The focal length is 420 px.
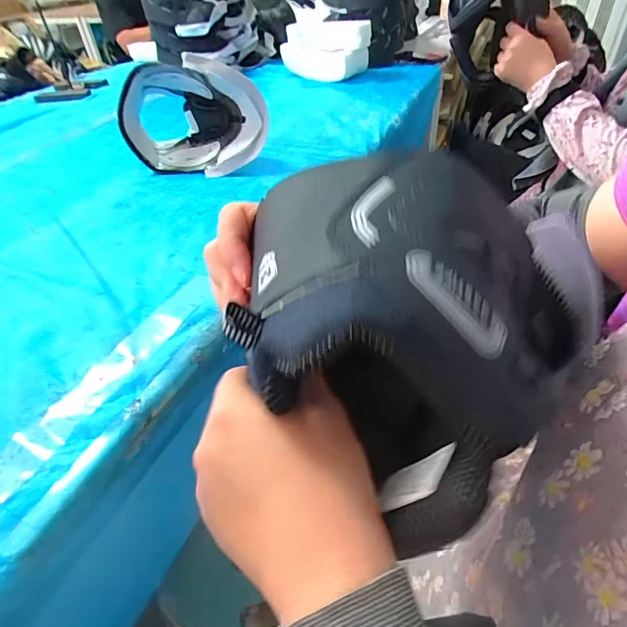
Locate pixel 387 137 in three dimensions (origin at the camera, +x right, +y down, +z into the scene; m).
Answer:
(0.171, -0.407, 0.977)

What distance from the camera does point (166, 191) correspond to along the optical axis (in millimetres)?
753

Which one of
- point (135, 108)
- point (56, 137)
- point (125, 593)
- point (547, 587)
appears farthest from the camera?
point (56, 137)

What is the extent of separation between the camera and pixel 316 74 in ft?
4.366

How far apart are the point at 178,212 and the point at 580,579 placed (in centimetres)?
68.2

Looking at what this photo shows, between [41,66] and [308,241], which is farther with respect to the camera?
[41,66]

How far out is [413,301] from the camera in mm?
158

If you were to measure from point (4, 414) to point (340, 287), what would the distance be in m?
0.399

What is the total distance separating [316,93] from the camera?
114.7cm

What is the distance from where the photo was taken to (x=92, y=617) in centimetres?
41.0

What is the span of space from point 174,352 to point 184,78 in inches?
21.00

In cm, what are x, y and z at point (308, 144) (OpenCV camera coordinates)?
(-1.0, -36.5, 91.1)

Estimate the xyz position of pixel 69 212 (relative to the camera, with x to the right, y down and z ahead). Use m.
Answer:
(-0.402, -0.166, 0.696)

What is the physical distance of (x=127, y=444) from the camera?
1.242 ft

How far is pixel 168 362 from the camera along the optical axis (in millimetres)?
432

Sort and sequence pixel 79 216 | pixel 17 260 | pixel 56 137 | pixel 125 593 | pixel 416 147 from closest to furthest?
pixel 125 593, pixel 17 260, pixel 79 216, pixel 56 137, pixel 416 147

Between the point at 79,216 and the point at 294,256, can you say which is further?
the point at 79,216

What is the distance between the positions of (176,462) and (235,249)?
1.076 ft

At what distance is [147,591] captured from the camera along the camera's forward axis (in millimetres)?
482

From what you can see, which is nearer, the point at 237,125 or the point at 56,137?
the point at 237,125

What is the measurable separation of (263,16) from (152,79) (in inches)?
36.03

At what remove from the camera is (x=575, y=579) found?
193 mm

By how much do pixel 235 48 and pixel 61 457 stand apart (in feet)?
4.562
